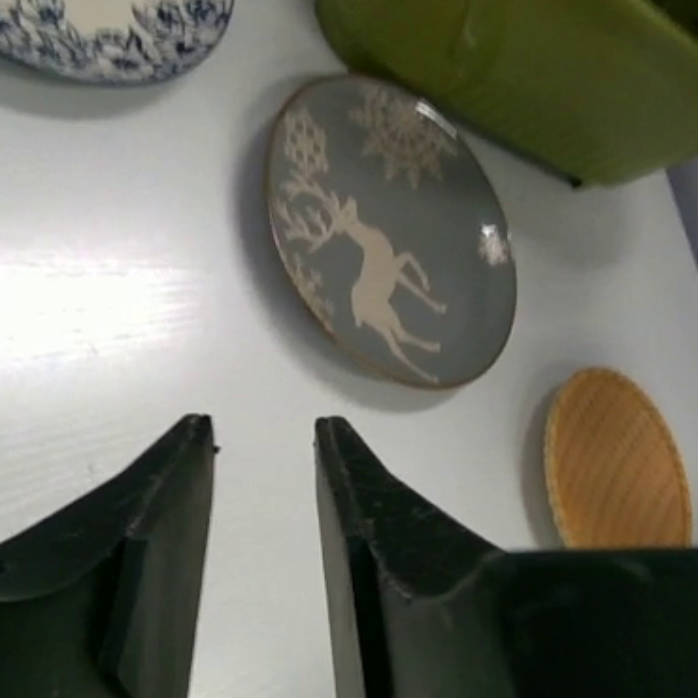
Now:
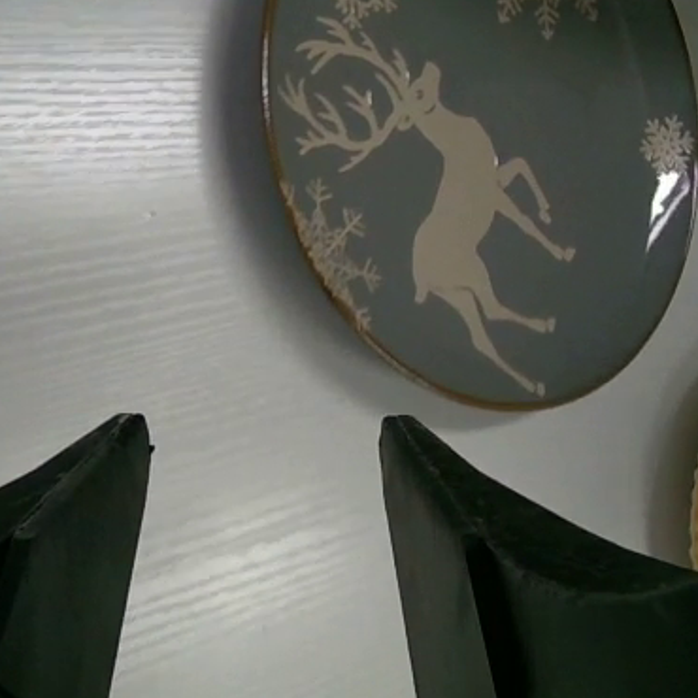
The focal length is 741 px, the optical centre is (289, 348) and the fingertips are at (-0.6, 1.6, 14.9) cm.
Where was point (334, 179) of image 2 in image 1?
[304, 255]
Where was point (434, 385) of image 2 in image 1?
[377, 369]
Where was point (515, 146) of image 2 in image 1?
[404, 246]
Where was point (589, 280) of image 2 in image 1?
[457, 323]
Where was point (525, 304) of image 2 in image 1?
[420, 334]
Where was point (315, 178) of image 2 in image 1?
[295, 252]
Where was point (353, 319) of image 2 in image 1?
[324, 326]
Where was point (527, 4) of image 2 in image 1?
[401, 170]
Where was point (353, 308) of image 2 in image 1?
[323, 321]
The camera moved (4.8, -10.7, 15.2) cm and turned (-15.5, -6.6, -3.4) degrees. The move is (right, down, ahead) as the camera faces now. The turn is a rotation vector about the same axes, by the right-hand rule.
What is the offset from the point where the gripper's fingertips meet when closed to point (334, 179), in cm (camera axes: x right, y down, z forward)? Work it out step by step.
Same point in image 1: (304, 255)
Lens distortion: small
With the camera's turn undone = (304, 255) rotated by (15.5, 6.6, 3.4) degrees = (407, 40)
Disparity in y = 40 − 179 = -139 px
Pixels from centre = 40 − 348 = -308 px
Depth = (focal length × move down − pixels from centre × move ahead) / disparity = (741 × (-10.7) − (-308) × 15.2) / (-139) = (-7928.7 − (-4681.6)) / (-139) = -3247.1 / (-139) = 23.4 cm
Right of the camera = (x − centre x) × depth / focal length = (334 − 289) × 23.4 / 741 = 1.4 cm
Down from the camera = (y − centre y) × depth / focal length = (179 − 348) × 23.4 / 741 = -5.3 cm
Offset = (right, down, depth) − fingertips = (1.4, -5.3, 23.4) − (-0.6, 1.6, 14.9) = (2.0, -6.9, 8.5) cm
Between the fingers? no
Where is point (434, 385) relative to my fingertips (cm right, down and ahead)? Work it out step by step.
Same point in image 1: (377, 369)
Lens distortion: small
With the camera's turn undone = (377, 369) rotated by (15.5, 6.6, 3.4) degrees = (474, 171)
Disparity in y = 171 − 385 = -214 px
Pixels from centre = 171 − 348 = -177 px
Depth = (focal length × move down − pixels from centre × move ahead) / disparity = (741 × (-10.7) − (-177) × 15.2) / (-214) = (-7928.7 − (-2690.4)) / (-214) = -5238.3 / (-214) = 24.5 cm
Right of the camera = (x − centre x) × depth / focal length = (434 − 289) × 24.5 / 741 = 4.8 cm
Down from the camera = (y − centre y) × depth / focal length = (385 − 348) × 24.5 / 741 = 1.2 cm
Offset = (right, down, depth) − fingertips = (4.8, 1.2, 24.5) − (-0.6, 1.6, 14.9) = (5.4, -0.4, 9.6) cm
Between the fingers? no
